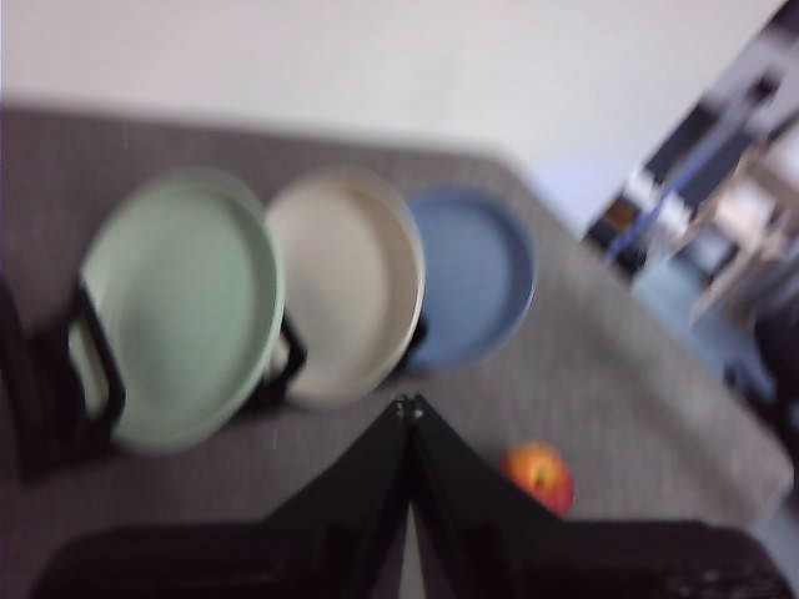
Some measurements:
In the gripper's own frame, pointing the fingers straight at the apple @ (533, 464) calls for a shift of 11.3 centimeters to the right and 24.8 centimeters down.
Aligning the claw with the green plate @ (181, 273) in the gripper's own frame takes 17.1 centimeters to the left and 6.0 centimeters down.
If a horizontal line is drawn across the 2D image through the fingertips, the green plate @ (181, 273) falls above it.
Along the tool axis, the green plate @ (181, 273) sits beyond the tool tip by 29.4 centimeters.
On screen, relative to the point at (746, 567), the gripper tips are higher.
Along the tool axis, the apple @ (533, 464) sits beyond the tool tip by 31.5 centimeters.
